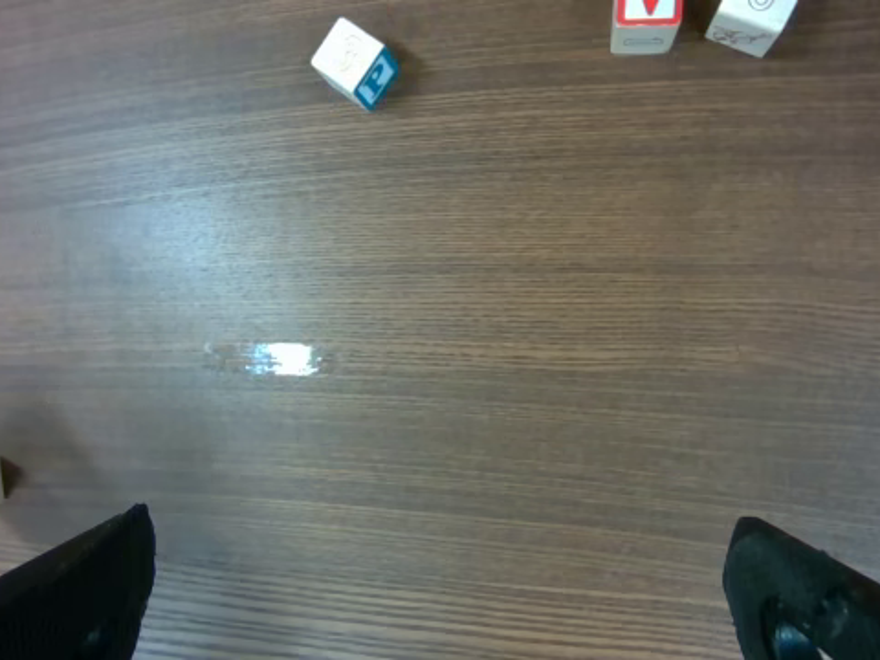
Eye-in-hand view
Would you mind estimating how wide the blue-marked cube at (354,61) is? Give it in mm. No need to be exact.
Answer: 41 millimeters
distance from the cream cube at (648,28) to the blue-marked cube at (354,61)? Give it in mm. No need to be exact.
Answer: 148 millimeters
